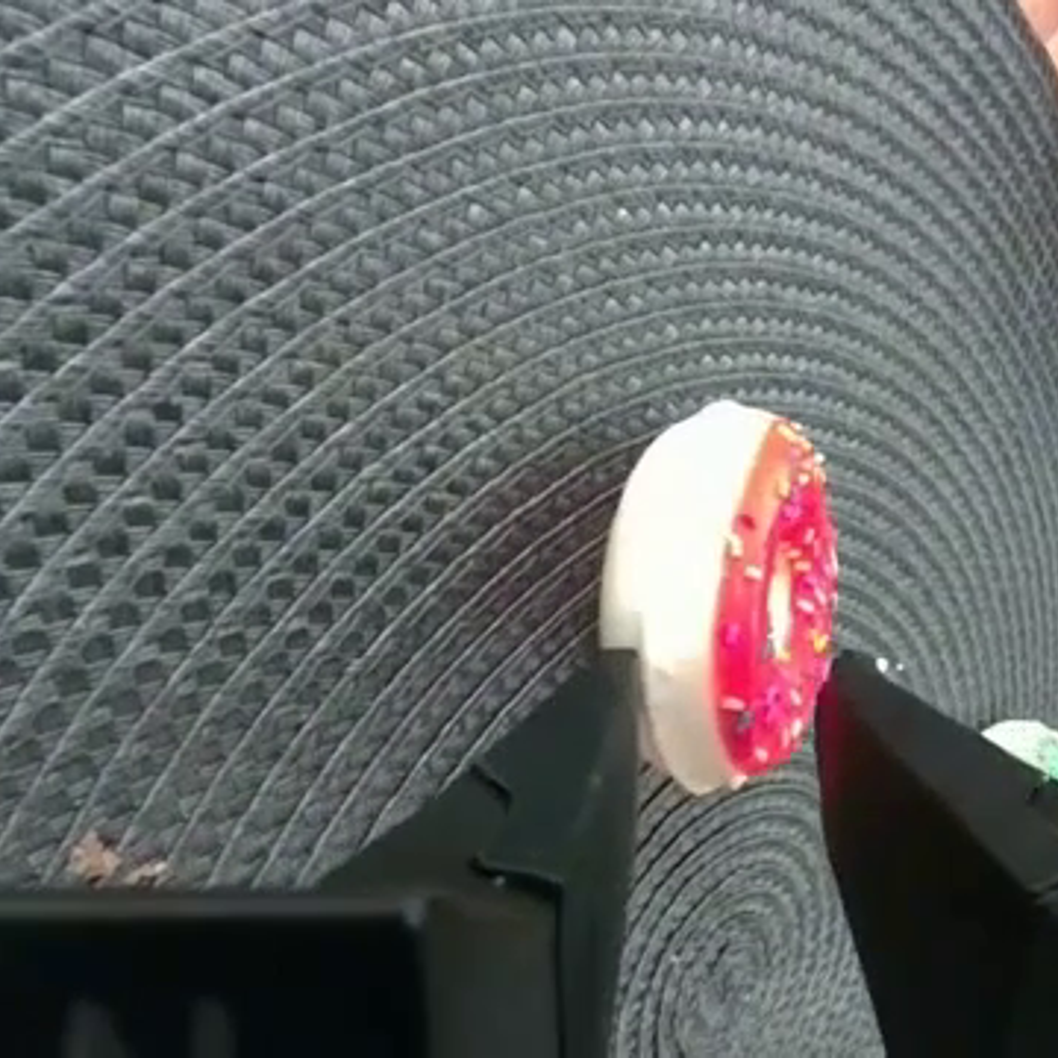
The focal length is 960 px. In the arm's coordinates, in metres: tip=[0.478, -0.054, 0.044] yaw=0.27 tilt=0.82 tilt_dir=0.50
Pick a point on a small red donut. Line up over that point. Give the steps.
Small red donut: at (733, 598)
Going straight down, the gripper lands at: (744, 705)
Gap right in the image ~ -0.003 m
Gap up in the image ~ 0.013 m
Image right, in the arm's axes = (cos(yaw), sin(yaw)) = (cos(0.27), sin(0.27)) = (0.964, 0.267)
Image up, in the arm's axes = (-sin(yaw), cos(yaw)) = (-0.267, 0.964)
Move = gap right * image right + gap up * image up = -0.003 * (0.964, 0.267) + 0.013 * (-0.267, 0.964) = (-0.006, 0.012) m
Target = tip + move = (0.478, -0.054) + (-0.006, 0.012) = (0.472, -0.042) m
Distance to move = sqrt((-0.006)**2 + 0.012**2) = 0.013 m
Lined up already (within 0.02 m)? 0.013 < 0.02, so yes
